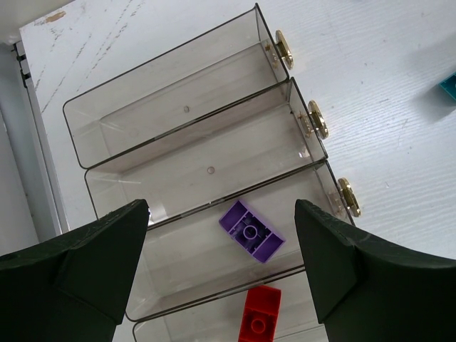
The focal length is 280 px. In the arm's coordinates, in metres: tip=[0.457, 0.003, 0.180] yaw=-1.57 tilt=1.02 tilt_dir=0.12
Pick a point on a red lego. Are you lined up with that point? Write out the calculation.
Red lego: at (261, 306)
Going straight down, the gripper lands at: (248, 206)
Offset right in the picture: about 0.010 m
Offset up in the picture: about -0.094 m
Picture right, in the arm's axes = (cos(yaw), sin(yaw)) = (cos(-1.57), sin(-1.57)) = (0.001, -1.000)
Picture up, in the arm's axes = (-sin(yaw), cos(yaw)) = (1.000, 0.001)
Move = offset right * picture right + offset up * picture up = 0.010 * (0.001, -1.000) + (-0.094) * (1.000, 0.001) = (-0.094, -0.010) m
Target = tip + move = (0.457, 0.003) + (-0.094, -0.010) = (0.363, -0.007) m
Distance to move = sqrt((-0.094)^2 + (-0.010)^2) = 0.095 m
Lined up (within 0.02 m)? 0.095 >= 0.02, so no
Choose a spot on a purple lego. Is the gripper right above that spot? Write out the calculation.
Purple lego: at (241, 224)
Going straight down, the gripper lands at: (248, 206)
Offset right in the picture: about -0.009 m
Offset up in the picture: about -0.017 m
Picture right, in the arm's axes = (cos(yaw), sin(yaw)) = (cos(-1.57), sin(-1.57)) = (0.001, -1.000)
Picture up, in the arm's axes = (-sin(yaw), cos(yaw)) = (1.000, 0.001)
Move = offset right * picture right + offset up * picture up = -0.009 * (0.001, -1.000) + (-0.017) * (1.000, 0.001) = (-0.017, 0.009) m
Target = tip + move = (0.457, 0.003) + (-0.017, 0.009) = (0.440, 0.012) m
Distance to move = sqrt((-0.017)^2 + 0.009^2) = 0.019 m
Lined up (within 0.02 m)? 0.019 < 0.02, so yes
